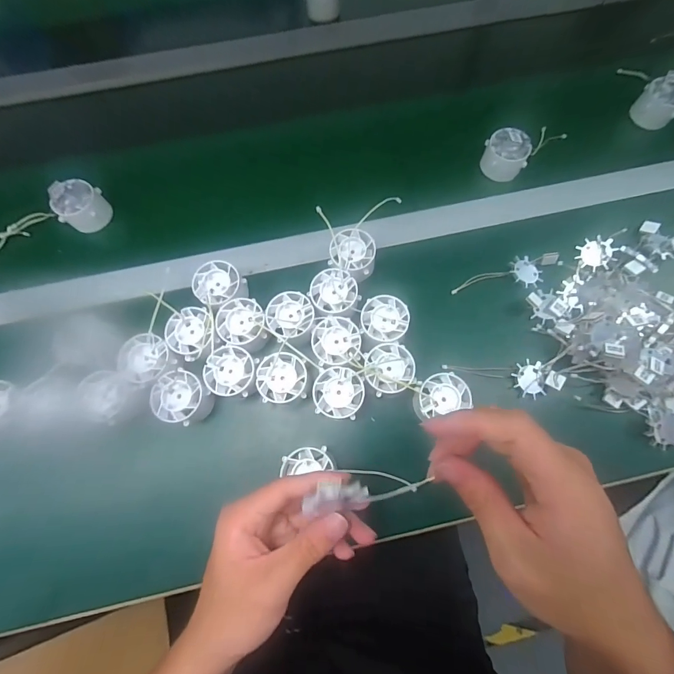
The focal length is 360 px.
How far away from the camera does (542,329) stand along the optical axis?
38.0 centimetres

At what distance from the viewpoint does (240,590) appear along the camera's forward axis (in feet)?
0.728

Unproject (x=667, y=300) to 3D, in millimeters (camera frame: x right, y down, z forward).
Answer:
(341, -38, 359)

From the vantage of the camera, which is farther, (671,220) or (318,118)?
(318,118)

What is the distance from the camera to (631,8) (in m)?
0.526

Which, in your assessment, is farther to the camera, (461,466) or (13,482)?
(13,482)

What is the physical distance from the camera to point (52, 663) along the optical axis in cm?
38.2

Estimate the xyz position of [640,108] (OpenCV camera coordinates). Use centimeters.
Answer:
(39.7, -30.0, 45.2)

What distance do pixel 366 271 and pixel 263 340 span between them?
0.131 m

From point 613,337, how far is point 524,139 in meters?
0.249

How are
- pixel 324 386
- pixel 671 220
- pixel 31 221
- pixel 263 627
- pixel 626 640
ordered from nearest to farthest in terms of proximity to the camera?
pixel 626 640
pixel 263 627
pixel 324 386
pixel 671 220
pixel 31 221

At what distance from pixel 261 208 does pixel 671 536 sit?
2.462 feet

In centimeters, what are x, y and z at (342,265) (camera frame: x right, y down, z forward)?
(0.6, -7.6, 37.9)

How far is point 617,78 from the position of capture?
480 millimetres

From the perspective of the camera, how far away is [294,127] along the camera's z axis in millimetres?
570

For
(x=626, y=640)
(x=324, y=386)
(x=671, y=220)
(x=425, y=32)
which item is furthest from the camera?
(x=425, y=32)

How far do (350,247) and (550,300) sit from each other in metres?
0.224

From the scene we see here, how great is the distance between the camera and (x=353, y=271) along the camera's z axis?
0.381 m

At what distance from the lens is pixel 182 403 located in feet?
1.165

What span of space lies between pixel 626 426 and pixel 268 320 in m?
0.375

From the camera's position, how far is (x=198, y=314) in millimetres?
377

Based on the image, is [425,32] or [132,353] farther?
[425,32]

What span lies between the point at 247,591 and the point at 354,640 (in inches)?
8.53
